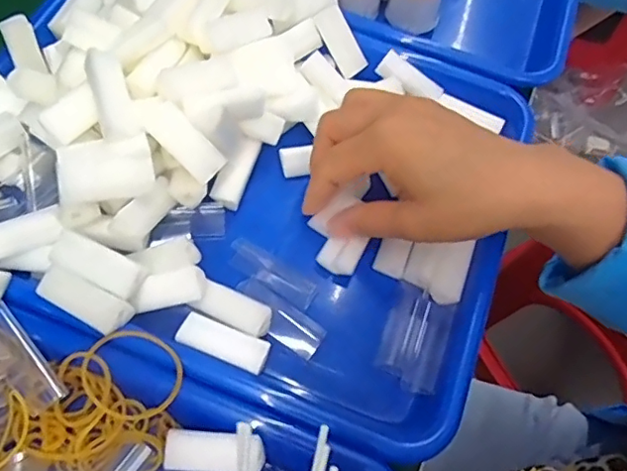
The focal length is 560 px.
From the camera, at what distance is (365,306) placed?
320 millimetres

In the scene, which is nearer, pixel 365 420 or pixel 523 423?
pixel 365 420

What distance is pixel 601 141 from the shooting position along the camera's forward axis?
1.20m

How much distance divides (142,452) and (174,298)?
0.248 feet

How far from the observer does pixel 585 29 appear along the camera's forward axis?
1.31 m

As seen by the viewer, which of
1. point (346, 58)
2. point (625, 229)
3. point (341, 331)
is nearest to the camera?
point (625, 229)

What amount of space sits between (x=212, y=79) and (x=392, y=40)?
0.13 m

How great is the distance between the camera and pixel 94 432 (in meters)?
0.28

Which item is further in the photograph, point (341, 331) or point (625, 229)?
point (341, 331)

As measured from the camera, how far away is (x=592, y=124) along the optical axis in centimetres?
121.1

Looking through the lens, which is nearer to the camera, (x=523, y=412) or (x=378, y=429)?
(x=378, y=429)

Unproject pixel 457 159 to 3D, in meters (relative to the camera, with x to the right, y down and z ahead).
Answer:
(0.069, -0.036, 0.265)

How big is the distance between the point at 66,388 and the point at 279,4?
0.26 m

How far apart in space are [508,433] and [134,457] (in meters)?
0.30

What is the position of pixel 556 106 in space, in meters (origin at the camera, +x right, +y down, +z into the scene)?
(0.516, -0.274, 1.178)

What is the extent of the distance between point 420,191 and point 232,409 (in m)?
0.14

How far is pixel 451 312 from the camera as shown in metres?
0.31

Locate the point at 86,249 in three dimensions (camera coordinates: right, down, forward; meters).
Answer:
(-0.113, 0.007, 0.278)

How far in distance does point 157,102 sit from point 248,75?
0.196 ft

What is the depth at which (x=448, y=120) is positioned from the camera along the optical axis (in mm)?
281

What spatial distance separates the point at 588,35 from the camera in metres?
1.32

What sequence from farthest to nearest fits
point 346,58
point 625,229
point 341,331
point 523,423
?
point 523,423
point 346,58
point 341,331
point 625,229

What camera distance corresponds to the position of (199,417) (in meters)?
0.27
